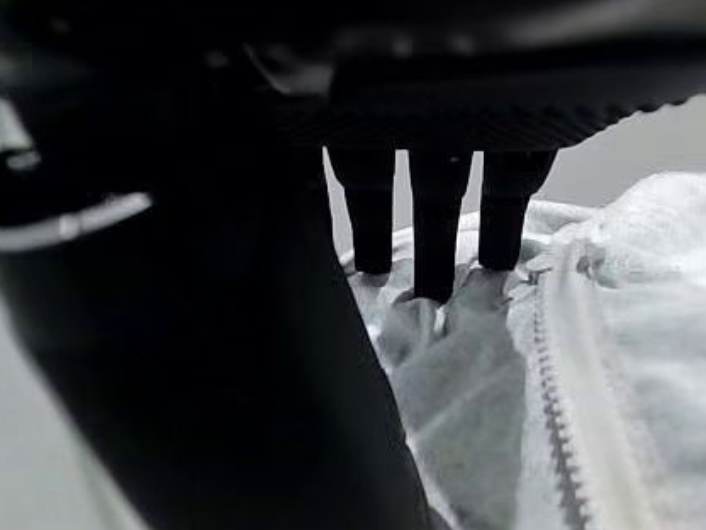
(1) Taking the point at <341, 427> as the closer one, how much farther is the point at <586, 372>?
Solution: The gap is 3.5cm.
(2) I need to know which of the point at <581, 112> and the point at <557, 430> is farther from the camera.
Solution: The point at <557, 430> sits farther back.
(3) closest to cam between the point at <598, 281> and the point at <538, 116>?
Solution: Looks like the point at <538, 116>.
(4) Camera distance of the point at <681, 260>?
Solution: The depth is 11.8cm.
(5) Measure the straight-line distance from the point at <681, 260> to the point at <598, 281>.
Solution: Around 2.4cm.
